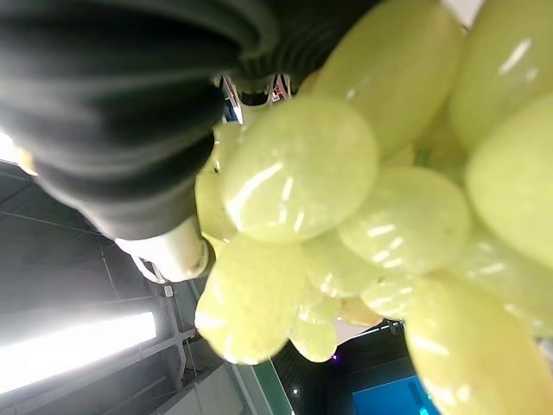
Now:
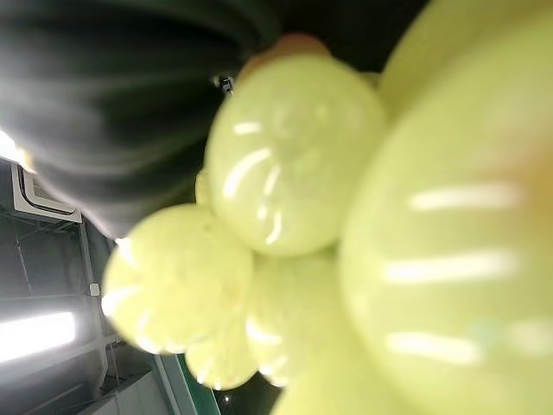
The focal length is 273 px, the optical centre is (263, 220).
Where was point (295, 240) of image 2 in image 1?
moved
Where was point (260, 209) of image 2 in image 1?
moved
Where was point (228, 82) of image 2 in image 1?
moved
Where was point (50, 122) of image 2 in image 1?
on the gripper
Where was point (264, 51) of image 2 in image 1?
moved
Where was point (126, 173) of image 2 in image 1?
on the gripper
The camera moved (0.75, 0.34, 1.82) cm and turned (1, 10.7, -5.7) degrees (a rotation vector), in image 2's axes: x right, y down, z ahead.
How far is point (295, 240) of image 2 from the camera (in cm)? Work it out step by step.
Match in image 1: it moved, so can't triangulate
Estimated depth ~ 5.6 cm
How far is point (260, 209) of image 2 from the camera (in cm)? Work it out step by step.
Match in image 1: it moved, so can't triangulate
Estimated depth ~ 5.5 cm
